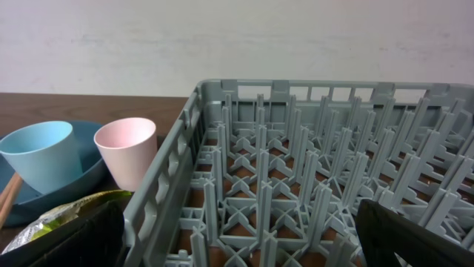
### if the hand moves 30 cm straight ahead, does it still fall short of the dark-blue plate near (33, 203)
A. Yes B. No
B.

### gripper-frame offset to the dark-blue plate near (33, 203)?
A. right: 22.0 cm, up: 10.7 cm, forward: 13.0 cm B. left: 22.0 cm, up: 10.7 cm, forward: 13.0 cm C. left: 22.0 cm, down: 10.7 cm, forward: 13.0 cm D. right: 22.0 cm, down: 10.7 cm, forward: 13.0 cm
C.

